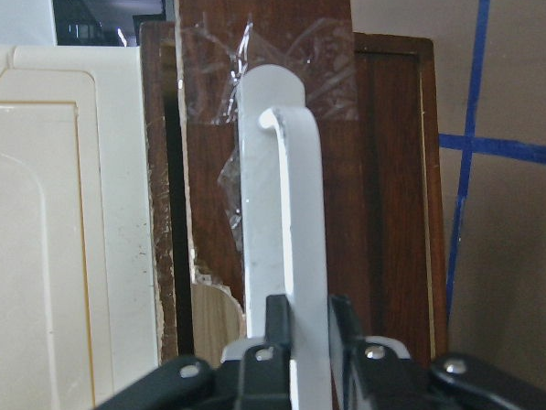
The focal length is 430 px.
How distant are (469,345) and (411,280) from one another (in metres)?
0.06

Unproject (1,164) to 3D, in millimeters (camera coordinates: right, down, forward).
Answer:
(-162, -24, 257)

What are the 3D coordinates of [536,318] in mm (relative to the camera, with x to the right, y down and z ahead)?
(151, 65, 242)

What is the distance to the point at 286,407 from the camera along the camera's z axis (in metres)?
0.08

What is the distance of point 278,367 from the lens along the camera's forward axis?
10.3 centimetres

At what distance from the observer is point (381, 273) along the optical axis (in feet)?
1.00

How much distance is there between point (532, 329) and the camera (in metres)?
0.24

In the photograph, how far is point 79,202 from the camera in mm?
267

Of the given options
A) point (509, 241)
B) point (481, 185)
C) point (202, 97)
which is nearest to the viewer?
point (202, 97)

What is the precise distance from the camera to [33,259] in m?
0.26

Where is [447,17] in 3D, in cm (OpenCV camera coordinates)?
(12.3, -13.2, 30.0)

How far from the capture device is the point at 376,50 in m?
0.30

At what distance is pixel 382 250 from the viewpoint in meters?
0.30

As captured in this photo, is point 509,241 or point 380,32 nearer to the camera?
point 509,241

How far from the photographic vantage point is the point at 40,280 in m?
0.26

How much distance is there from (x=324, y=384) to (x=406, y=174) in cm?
19.9

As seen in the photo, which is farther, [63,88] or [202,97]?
[63,88]

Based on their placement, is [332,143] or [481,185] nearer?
[332,143]

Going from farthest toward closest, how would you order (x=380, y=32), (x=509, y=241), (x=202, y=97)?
(x=380, y=32), (x=509, y=241), (x=202, y=97)

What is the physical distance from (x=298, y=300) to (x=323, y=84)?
0.333ft

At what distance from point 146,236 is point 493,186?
222mm

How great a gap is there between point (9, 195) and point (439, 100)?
0.29 m

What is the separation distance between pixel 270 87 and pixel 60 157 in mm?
158
